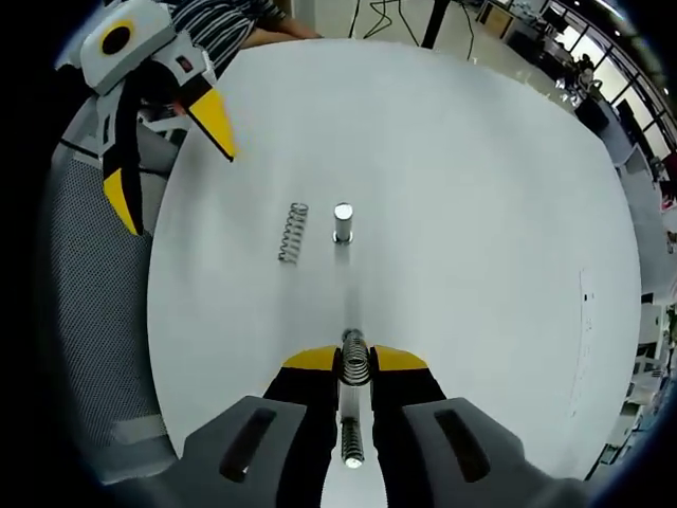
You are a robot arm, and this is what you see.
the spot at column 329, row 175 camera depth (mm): 207
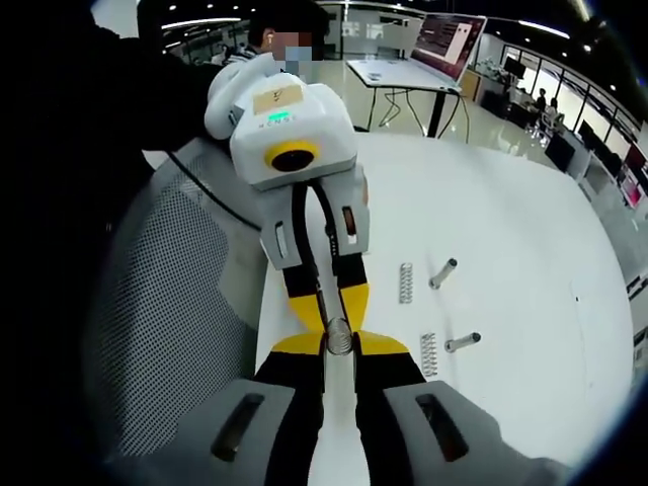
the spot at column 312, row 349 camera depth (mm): 90
